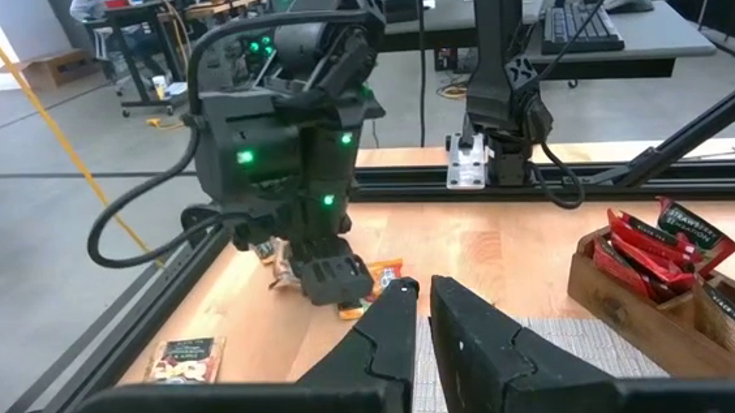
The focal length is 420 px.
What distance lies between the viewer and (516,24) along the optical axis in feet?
1.52

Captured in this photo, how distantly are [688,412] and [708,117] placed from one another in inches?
22.58

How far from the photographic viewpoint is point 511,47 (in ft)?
1.55

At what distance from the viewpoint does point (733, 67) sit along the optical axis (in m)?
3.32

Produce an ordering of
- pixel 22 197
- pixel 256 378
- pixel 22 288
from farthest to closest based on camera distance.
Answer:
pixel 22 197, pixel 22 288, pixel 256 378

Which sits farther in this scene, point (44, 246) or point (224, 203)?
point (44, 246)

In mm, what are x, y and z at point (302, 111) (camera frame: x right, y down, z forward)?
(-47, -69, 308)

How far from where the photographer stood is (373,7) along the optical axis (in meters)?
0.33

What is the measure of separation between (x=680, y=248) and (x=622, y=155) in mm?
333

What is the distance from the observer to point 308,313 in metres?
0.43

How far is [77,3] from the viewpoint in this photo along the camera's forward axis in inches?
154.40

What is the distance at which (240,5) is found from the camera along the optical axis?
473.1 centimetres

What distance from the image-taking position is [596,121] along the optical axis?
277.1 centimetres

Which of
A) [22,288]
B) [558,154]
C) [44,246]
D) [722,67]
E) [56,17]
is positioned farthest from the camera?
[56,17]

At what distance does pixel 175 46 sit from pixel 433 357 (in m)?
4.82

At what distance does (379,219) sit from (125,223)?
7.888 ft

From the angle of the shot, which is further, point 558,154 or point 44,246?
point 44,246

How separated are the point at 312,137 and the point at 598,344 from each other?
0.964ft

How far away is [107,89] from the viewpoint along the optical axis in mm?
5272

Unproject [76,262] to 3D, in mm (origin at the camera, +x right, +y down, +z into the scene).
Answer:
(-1515, 292, 2205)

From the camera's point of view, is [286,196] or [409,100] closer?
[286,196]

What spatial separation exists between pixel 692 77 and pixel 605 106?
94.0 centimetres

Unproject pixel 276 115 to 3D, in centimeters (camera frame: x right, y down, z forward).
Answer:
(-6.5, -6.5, 30.6)
